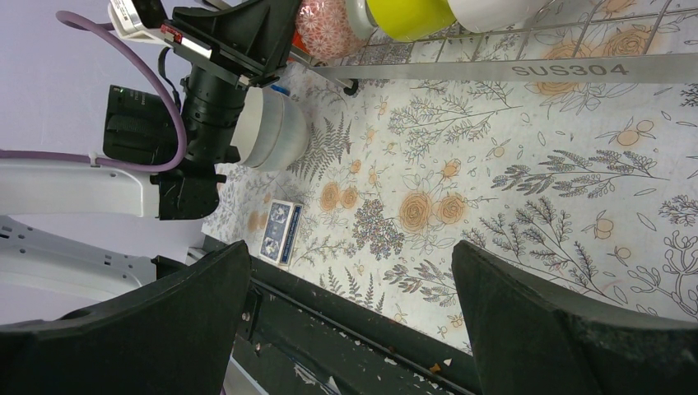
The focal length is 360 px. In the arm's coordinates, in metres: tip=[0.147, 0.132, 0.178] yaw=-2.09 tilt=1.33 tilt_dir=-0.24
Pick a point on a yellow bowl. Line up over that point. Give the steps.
Yellow bowl: at (408, 18)
Going straight down, the gripper lands at: (533, 277)
Error right in the picture ≈ -0.018 m
Error up in the picture ≈ 0.189 m
Picture right, in the arm's axes = (cos(yaw), sin(yaw)) = (cos(-2.09), sin(-2.09)) = (-0.496, -0.868)
Picture up, in the arm's axes = (-sin(yaw), cos(yaw)) = (0.868, -0.496)
Move = error right * picture right + error up * picture up = -0.018 * (-0.496, -0.868) + 0.189 * (0.868, -0.496) = (0.173, -0.078) m
Goal = tip + move = (0.147, 0.132) + (0.173, -0.078) = (0.320, 0.054) m
Length of the move = sqrt(0.173^2 + (-0.078)^2) = 0.190 m
Lined up before moving (within 0.02 m)? 0.190 >= 0.02, so no
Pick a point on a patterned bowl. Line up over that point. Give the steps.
Patterned bowl: at (330, 40)
Going straight down, the gripper lands at: (533, 277)
Error right in the picture ≈ -0.093 m
Error up in the picture ≈ 0.208 m
Picture right, in the arm's axes = (cos(yaw), sin(yaw)) = (cos(-2.09), sin(-2.09)) = (-0.496, -0.868)
Picture up, in the arm's axes = (-sin(yaw), cos(yaw)) = (0.868, -0.496)
Move = error right * picture right + error up * picture up = -0.093 * (-0.496, -0.868) + 0.208 * (0.868, -0.496) = (0.227, -0.022) m
Goal = tip + move = (0.147, 0.132) + (0.227, -0.022) = (0.374, 0.110) m
Length of the move = sqrt(0.227^2 + (-0.022)^2) = 0.228 m
Lined up before moving (within 0.02 m)? 0.228 >= 0.02, so no
